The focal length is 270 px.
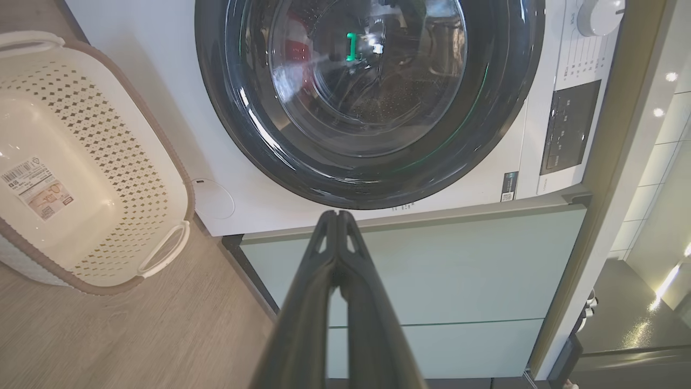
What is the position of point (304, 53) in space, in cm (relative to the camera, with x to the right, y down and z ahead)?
(-6.4, -21.2, 42.8)

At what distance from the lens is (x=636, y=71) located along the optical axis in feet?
1.225

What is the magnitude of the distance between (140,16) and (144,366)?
613 millimetres

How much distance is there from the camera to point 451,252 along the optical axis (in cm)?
59.7

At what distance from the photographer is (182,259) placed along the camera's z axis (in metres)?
0.605

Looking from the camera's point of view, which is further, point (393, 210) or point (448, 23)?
point (393, 210)

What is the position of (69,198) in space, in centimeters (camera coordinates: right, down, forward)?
(-42.8, 2.1, 39.7)

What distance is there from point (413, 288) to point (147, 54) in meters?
0.750

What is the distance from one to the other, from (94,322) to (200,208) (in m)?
0.275

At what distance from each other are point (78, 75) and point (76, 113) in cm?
6.9

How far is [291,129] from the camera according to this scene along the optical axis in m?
0.474

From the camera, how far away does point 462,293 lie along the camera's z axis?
26.85 inches

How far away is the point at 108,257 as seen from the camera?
1.304 feet

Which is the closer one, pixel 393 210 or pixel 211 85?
pixel 211 85

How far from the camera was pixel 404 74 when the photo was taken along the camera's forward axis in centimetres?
41.7

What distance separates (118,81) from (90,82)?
3.8cm

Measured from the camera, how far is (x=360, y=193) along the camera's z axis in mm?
495

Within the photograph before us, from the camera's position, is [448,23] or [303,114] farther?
[303,114]

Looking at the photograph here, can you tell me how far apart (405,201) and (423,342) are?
614 millimetres

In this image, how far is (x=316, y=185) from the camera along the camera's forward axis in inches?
19.36

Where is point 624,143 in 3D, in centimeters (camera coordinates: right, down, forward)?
(47.1, -6.8, 42.4)
